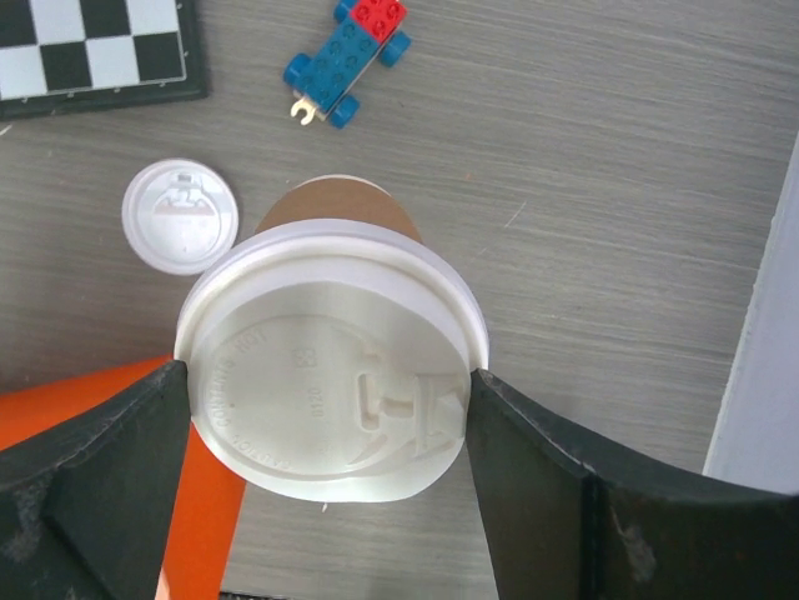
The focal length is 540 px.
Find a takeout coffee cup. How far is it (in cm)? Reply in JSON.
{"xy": [331, 374], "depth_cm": 13.6}
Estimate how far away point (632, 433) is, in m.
0.51
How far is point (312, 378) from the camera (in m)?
0.14
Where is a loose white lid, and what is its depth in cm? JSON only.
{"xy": [179, 215], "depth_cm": 44.5}
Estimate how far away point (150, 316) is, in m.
0.46
